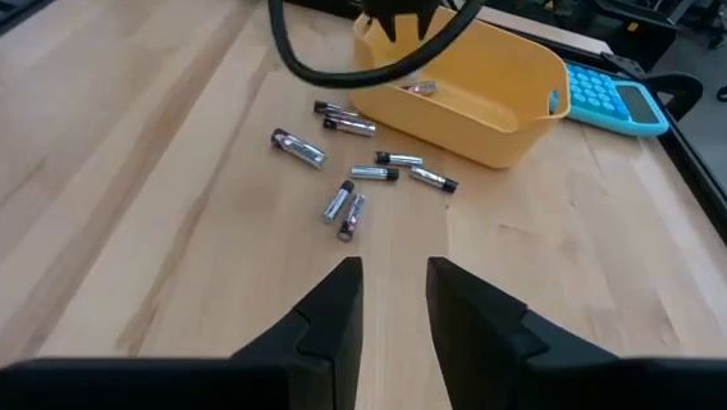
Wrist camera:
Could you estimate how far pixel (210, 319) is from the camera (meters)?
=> It's roughly 0.247 meters from the lens.
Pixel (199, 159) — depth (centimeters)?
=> 32.8 centimeters from the camera.
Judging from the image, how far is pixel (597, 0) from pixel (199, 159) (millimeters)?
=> My estimate is 2401 millimeters.
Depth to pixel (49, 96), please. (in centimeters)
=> 33.4 centimeters, roughly.
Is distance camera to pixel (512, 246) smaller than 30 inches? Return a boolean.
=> True
